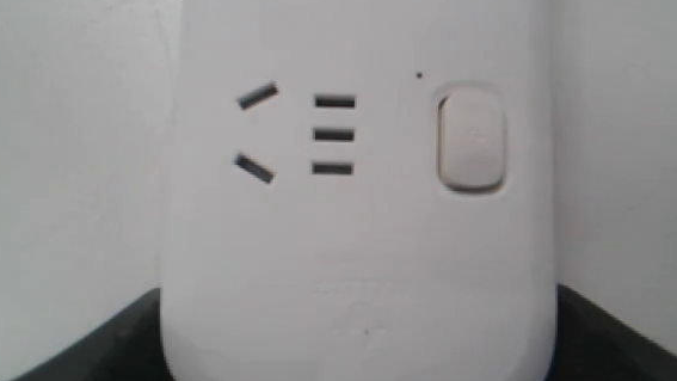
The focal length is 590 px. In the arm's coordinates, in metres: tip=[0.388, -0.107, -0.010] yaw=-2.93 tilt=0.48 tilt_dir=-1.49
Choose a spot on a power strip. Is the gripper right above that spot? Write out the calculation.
Power strip: pixel (356, 234)
Going straight down, the gripper lands at: (360, 352)
Error right in the picture ≈ -0.002 m
Error up in the picture ≈ 0.023 m
Picture right, in the arm's axes = (cos(yaw), sin(yaw)) = (cos(-2.93), sin(-2.93)) = (-0.978, -0.210)
Picture up, in the arm's axes = (-sin(yaw), cos(yaw)) = (0.210, -0.978)
Move = error right · picture right + error up · picture up = -0.002 · (-0.978, -0.210) + 0.023 · (0.210, -0.978) = (0.007, -0.022) m
Goal = tip + move = (0.388, -0.107) + (0.007, -0.022) = (0.395, -0.129) m
Length of the move = √(0.007² + (-0.022)²) = 0.023 m
Lined up (within 0.02 m)? 0.023 ≥ 0.02, so no
